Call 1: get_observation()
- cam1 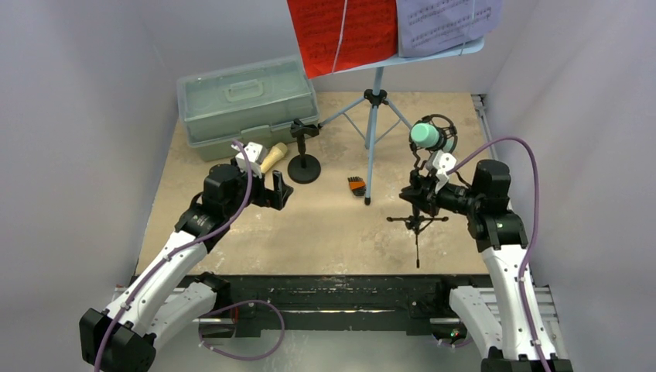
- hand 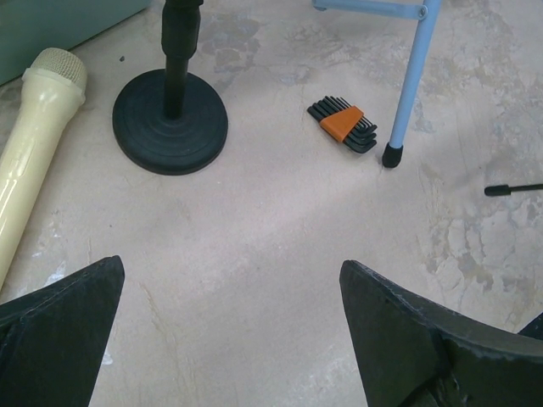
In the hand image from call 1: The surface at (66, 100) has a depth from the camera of 29.6 cm.
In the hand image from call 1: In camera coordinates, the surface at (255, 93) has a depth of 39.6 cm.
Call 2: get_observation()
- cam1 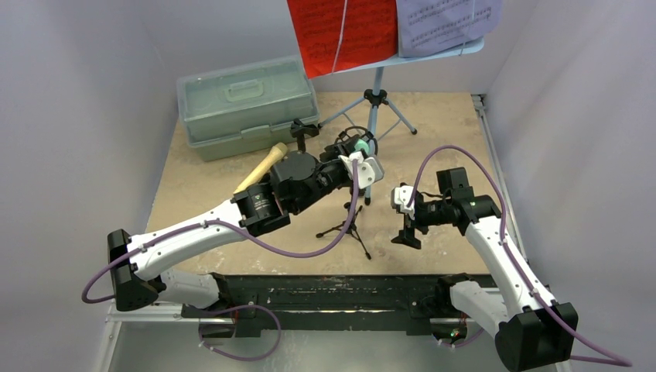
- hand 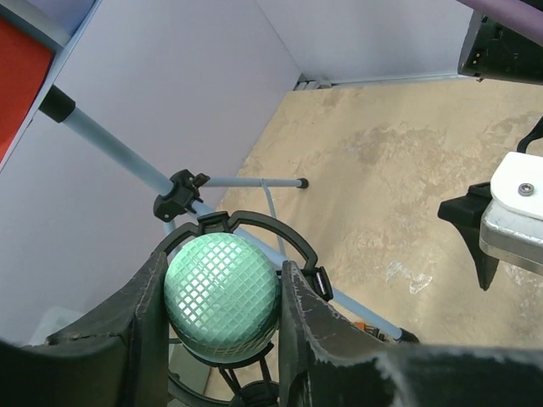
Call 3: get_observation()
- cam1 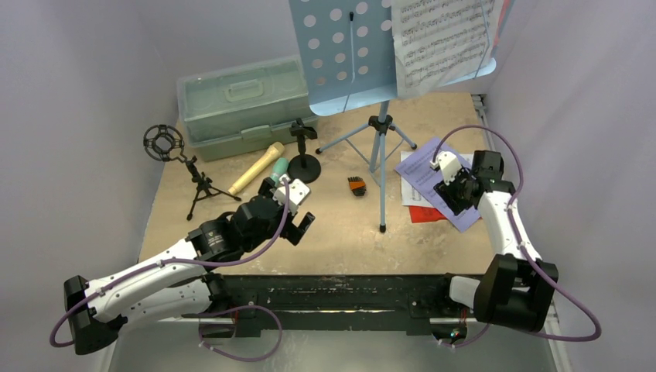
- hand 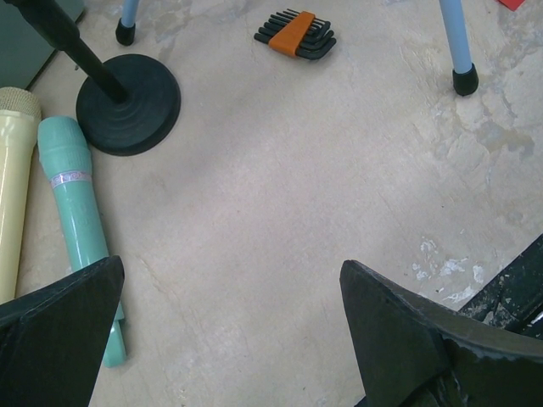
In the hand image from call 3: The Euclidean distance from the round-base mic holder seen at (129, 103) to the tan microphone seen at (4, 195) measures 14.7 cm.
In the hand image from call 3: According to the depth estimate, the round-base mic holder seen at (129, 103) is 35.4 cm from the camera.
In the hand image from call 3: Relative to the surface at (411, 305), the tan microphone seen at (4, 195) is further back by 23.4 cm.
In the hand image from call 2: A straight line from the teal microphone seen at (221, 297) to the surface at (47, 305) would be 63.6 cm long.
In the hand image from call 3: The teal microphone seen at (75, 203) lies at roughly 31.9 cm from the camera.
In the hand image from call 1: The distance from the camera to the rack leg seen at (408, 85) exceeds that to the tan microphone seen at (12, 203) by 8.3 cm.
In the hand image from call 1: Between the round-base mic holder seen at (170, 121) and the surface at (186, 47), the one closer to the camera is the surface at (186, 47).
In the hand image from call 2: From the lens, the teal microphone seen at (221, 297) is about 10.5 cm away.
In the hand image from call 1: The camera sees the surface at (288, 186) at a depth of 37.3 cm.
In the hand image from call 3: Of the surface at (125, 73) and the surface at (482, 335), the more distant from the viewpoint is the surface at (125, 73).
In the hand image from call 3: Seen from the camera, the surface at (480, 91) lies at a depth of 34.6 cm.
